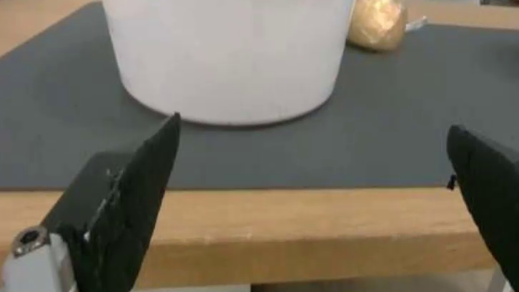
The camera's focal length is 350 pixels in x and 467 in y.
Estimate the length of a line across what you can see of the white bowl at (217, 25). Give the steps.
Real span ~ 18.3 cm
Edges: (106, 13), (345, 40)
Apparent span = sqrt((345 - 106)**2 + (40 - 13)**2) = 241 px
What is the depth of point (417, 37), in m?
0.534
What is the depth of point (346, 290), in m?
1.201
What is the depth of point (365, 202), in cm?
22.1
